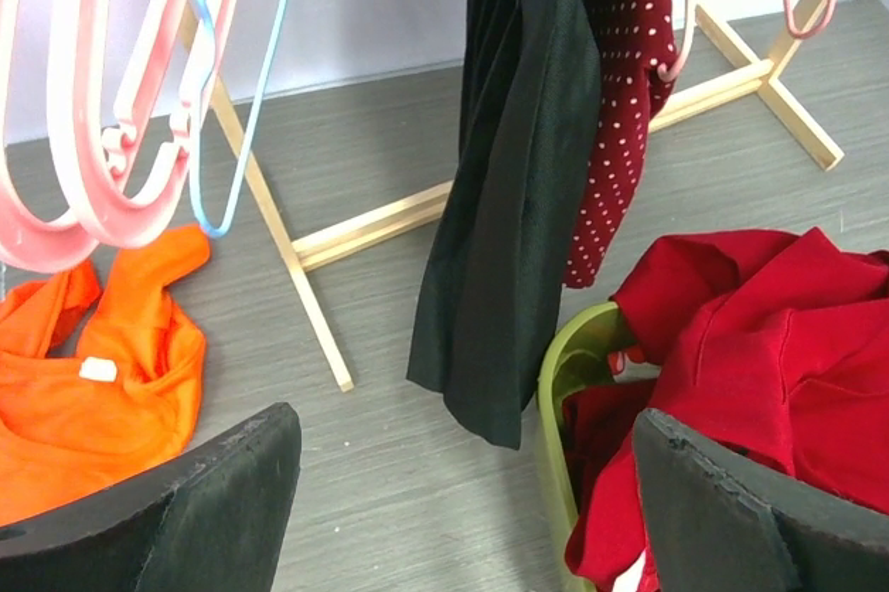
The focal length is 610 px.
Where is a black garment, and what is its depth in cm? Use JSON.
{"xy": [531, 63], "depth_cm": 24.2}
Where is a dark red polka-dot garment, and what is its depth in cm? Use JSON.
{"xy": [627, 51], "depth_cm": 31.7}
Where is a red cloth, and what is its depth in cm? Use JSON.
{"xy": [777, 320], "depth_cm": 34.1}
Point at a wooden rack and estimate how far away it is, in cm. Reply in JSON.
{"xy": [310, 252], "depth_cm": 59.6}
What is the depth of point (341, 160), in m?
0.670
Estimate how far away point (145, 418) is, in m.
0.525
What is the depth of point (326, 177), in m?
0.660
